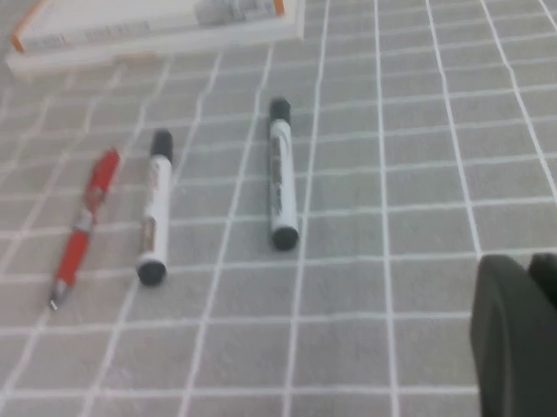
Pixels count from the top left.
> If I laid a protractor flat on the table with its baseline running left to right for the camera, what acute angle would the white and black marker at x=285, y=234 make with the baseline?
89°
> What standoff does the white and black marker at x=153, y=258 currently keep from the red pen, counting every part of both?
2.9 cm
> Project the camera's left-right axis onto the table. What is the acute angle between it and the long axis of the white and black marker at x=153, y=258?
84°
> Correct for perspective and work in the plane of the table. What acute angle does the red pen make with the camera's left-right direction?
89°
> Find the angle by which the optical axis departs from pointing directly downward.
49°
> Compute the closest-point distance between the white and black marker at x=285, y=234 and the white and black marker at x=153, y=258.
6.0 cm
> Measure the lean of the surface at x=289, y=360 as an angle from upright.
90°
